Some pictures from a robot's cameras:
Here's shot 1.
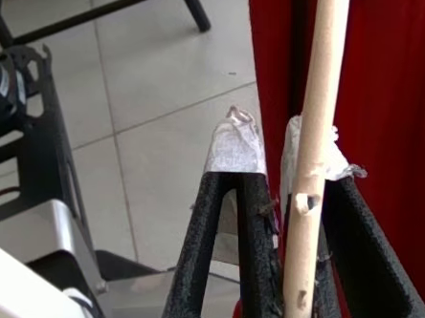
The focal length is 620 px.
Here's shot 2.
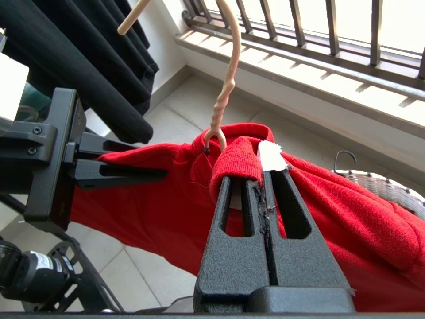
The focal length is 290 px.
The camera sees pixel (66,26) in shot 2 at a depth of 0.57 m.
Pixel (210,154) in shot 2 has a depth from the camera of 0.19 m.
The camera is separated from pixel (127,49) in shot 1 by 1.37 m.
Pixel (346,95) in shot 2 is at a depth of 0.82 m.
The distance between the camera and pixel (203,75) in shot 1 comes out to 1.25 m.
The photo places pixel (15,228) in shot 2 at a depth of 1.47 m.
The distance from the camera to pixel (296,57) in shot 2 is 0.97 m.
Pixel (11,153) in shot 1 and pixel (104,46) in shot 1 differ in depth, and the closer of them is pixel (11,153) in shot 1.
